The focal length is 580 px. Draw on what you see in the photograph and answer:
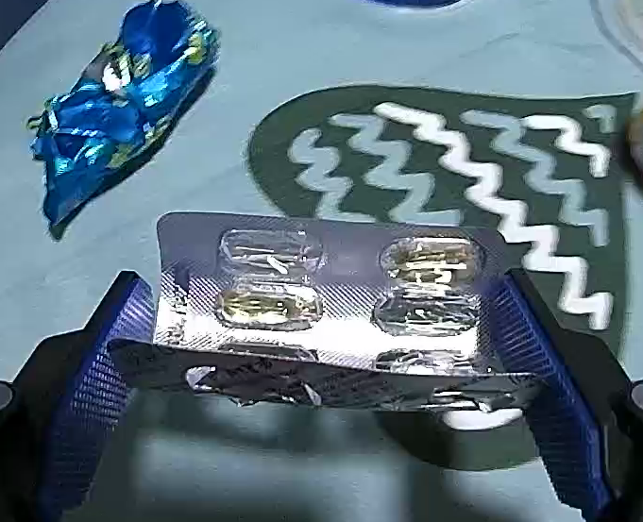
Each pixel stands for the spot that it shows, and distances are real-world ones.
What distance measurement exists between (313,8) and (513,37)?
0.087 metres

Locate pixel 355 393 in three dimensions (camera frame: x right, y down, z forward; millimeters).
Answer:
(6, 22, 95)

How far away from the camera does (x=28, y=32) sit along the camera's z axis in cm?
21.4

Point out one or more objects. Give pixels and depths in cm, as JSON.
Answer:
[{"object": "blister pack", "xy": [329, 305], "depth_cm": 11.4}]

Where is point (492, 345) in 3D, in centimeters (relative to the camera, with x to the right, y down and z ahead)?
(3.4, 1.8, 11.2)

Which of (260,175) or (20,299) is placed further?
(260,175)

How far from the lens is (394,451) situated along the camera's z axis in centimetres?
16.1

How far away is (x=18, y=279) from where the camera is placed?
17.2 centimetres

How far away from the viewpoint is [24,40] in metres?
0.212

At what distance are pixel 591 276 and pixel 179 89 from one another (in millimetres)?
155

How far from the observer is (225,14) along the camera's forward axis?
221 mm

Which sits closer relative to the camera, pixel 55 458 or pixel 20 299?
pixel 55 458

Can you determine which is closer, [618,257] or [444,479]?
[444,479]

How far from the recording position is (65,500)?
0.238 ft

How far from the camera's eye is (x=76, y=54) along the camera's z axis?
0.209 m

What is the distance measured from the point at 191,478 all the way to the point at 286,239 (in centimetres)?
8.2

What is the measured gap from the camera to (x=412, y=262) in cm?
11.6

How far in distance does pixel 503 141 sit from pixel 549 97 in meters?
0.033
